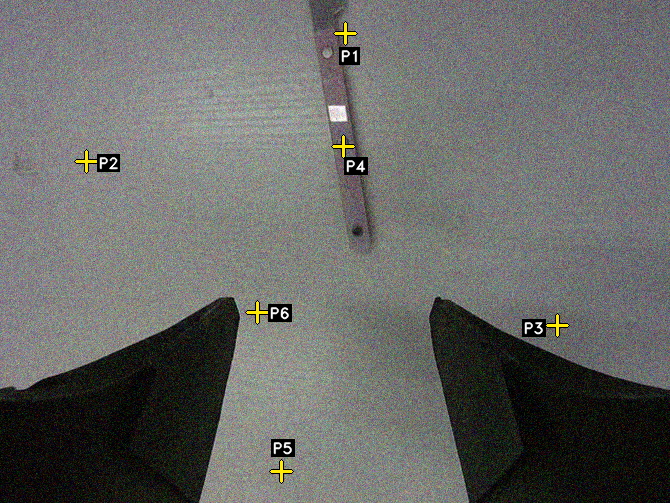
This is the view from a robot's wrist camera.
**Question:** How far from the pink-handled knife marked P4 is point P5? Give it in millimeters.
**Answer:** roughly 199 millimeters

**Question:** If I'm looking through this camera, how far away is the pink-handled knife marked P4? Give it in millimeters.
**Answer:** roughly 214 millimeters

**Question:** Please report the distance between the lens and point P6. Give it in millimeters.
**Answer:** roughly 243 millimeters

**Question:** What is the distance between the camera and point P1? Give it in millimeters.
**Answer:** roughly 209 millimeters

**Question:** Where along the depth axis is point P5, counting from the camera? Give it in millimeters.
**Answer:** roughly 255 millimeters

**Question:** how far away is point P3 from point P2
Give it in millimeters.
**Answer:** roughly 286 millimeters

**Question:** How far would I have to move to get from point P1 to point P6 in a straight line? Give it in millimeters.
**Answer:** roughly 160 millimeters

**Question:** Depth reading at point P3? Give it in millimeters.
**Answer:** roughly 209 millimeters

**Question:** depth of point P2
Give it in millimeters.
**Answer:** roughly 252 millimeters

